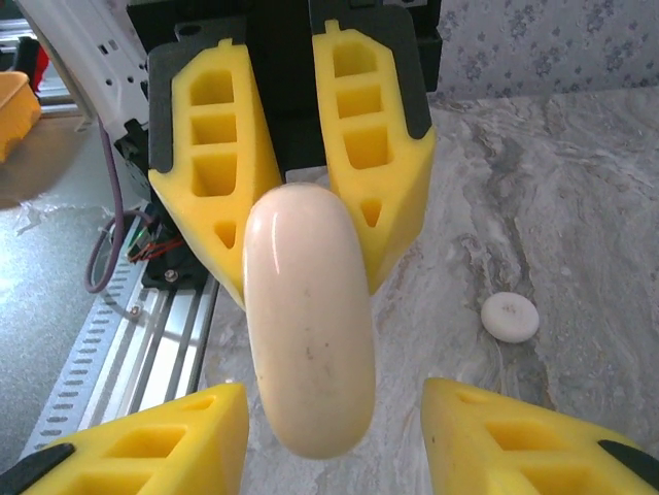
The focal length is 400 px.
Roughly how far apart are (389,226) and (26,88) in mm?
829

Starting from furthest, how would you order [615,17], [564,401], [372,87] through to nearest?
[615,17] → [564,401] → [372,87]

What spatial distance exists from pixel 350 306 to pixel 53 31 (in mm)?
398

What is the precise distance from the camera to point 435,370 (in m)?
0.351

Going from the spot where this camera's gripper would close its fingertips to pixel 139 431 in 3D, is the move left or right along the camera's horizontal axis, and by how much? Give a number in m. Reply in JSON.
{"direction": "left", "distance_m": 0.035}

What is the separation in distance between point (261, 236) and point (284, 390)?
0.028 meters

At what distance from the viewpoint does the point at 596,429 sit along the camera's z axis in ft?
0.218

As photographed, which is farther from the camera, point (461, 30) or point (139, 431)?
point (461, 30)

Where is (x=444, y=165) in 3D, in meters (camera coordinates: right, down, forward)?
(0.153, -0.111, 0.543)

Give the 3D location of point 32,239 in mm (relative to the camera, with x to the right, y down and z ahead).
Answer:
(-378, -10, 504)

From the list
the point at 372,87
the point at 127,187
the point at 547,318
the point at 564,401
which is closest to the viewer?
the point at 372,87

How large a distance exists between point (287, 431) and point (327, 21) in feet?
0.320

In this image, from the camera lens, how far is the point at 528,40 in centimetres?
63.6

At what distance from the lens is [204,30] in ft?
0.349

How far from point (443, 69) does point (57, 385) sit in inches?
26.94

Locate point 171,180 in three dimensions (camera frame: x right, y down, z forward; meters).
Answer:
(-0.037, -0.015, 0.092)

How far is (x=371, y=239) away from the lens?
86 millimetres

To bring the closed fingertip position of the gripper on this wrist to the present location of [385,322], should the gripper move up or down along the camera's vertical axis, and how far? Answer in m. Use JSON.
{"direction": "down", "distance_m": 0.036}

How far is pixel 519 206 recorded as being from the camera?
479mm

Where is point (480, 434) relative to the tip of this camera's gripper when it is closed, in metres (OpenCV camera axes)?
(0.023, -0.005, -0.028)

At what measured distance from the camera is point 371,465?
30.5cm

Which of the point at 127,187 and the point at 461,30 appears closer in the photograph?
the point at 127,187

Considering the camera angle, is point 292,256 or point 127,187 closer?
point 292,256

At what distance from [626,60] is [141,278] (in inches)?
31.80

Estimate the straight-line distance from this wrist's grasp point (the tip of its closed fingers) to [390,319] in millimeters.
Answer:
304

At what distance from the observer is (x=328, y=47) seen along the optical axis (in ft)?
0.327

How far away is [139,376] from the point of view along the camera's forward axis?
370 mm
